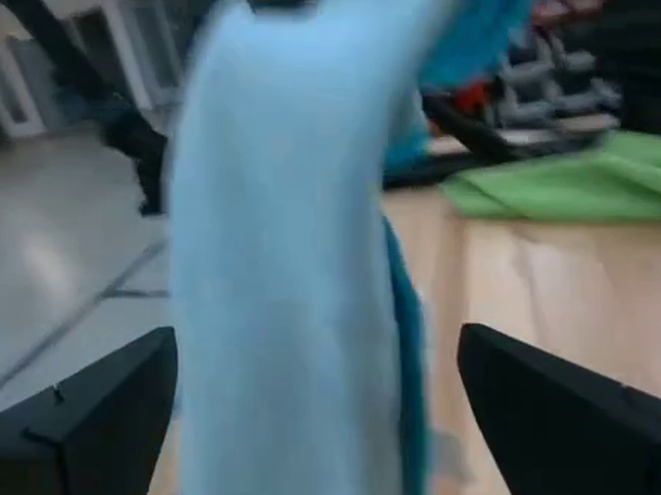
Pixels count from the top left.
In the left-right direction, the towel at (651,178) is displaced from the claw by 29 cm to the right.
The along-axis distance from the fingertips to the towel at (651,178) works out to 28 cm.
